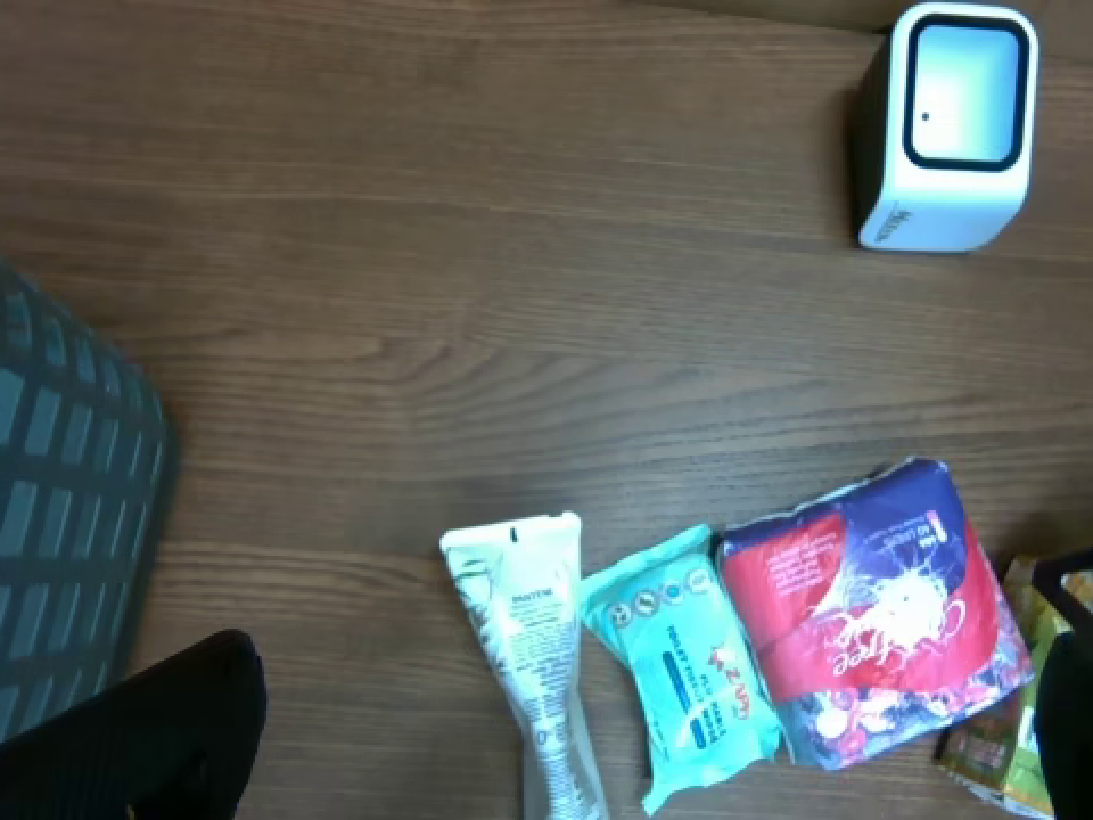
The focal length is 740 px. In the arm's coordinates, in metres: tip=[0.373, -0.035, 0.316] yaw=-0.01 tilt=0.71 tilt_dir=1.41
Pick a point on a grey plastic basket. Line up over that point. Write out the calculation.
Grey plastic basket: pixel (39, 443)
Where the gripper would land: (563, 615)
Error right in the picture ≈ -0.203 m
Error up in the picture ≈ 0.064 m
Picture right, in the arm's axes = (cos(yaw), sin(yaw)) = (cos(-0.01), sin(-0.01)) = (1.000, -0.010)
Picture up, in the arm's axes = (-sin(yaw), cos(yaw)) = (0.010, 1.000)
Move = error right × picture right + error up × picture up = -0.203 × (1.000, -0.010) + 0.064 × (0.010, 1.000) = (-0.202, 0.066) m
Goal = tip + move = (0.373, -0.035) + (-0.202, 0.066) = (0.171, 0.031) m
Length of the move = √((-0.202)² + 0.066²) = 0.213 m
Already lined up (within 0.02 m)? 0.213 ≥ 0.02, so no
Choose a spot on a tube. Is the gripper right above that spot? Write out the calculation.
Tube: pixel (515, 556)
Where the gripper would land: (563, 615)
Error right in the picture ≈ -0.024 m
Error up in the picture ≈ 0.029 m
Picture right, in the arm's axes = (cos(yaw), sin(yaw)) = (cos(-0.01), sin(-0.01)) = (1.000, -0.010)
Picture up, in the arm's axes = (-sin(yaw), cos(yaw)) = (0.010, 1.000)
Move = error right × picture right + error up × picture up = -0.024 × (1.000, -0.010) + 0.029 × (0.010, 1.000) = (-0.024, 0.029) m
Goal = tip + move = (0.373, -0.035) + (-0.024, 0.029) = (0.349, -0.006) m
Length of the move = √((-0.024)² + 0.029²) = 0.038 m
Lined up (within 0.02 m)? 0.038 ≥ 0.02, so no
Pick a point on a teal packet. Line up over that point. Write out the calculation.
Teal packet: pixel (659, 611)
Where the gripper would land: (563, 615)
Error right in the picture ≈ 0.050 m
Error up in the picture ≈ 0.001 m
Picture right, in the arm's axes = (cos(yaw), sin(yaw)) = (cos(-0.01), sin(-0.01)) = (1.000, -0.010)
Picture up, in the arm's axes = (-sin(yaw), cos(yaw)) = (0.010, 1.000)
Move = error right × picture right + error up × picture up = 0.050 × (1.000, -0.010) + 0.001 × (0.010, 1.000) = (0.050, 0.001) m
Goal = tip + move = (0.373, -0.035) + (0.050, 0.001) = (0.423, -0.034) m
Length of the move = √(0.050² + 0.001²) = 0.050 m
Already lined up (within 0.02 m)? 0.050 ≥ 0.02, so no
